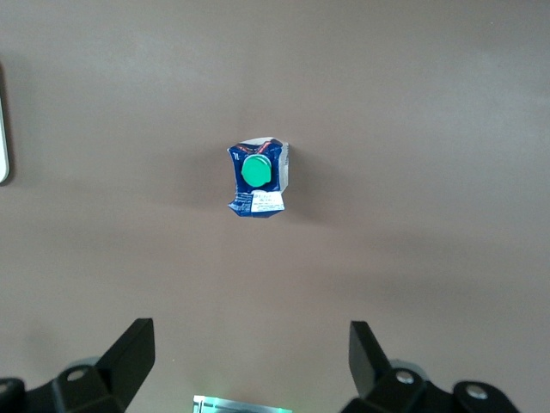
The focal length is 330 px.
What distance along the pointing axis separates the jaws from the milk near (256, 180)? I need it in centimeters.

19.9

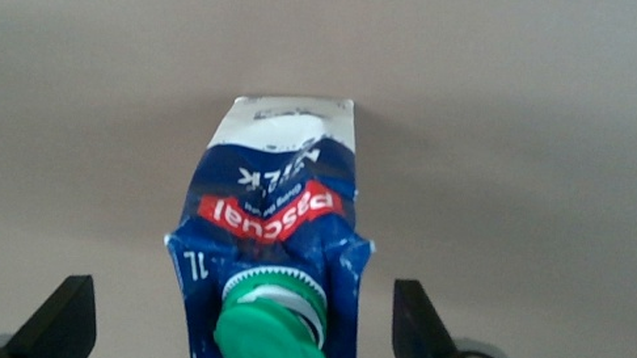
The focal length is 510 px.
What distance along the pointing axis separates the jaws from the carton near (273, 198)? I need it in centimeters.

1.9

